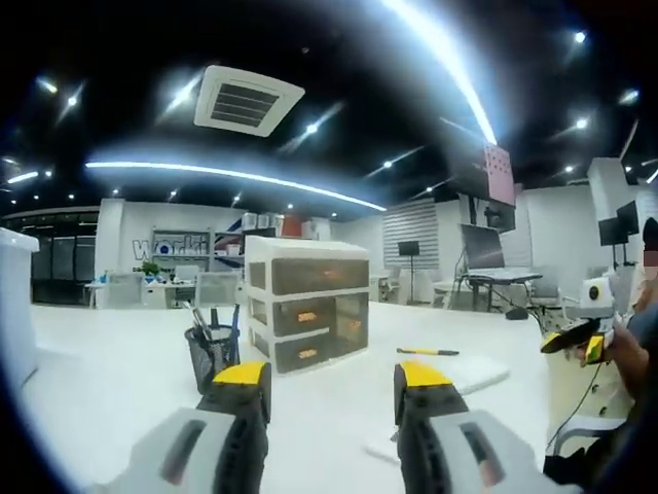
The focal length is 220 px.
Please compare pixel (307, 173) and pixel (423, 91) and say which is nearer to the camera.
Pixel (423, 91).
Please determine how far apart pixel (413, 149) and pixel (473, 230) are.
Approx. 2.74 m.
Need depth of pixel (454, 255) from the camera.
Approx. 4.39 m.
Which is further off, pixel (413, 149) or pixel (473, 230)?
Pixel (413, 149).
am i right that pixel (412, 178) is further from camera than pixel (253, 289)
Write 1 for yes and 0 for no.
1
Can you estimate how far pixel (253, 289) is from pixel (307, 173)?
Approx. 3.77 m.
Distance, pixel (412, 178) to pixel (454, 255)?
Approx. 1.97 m.
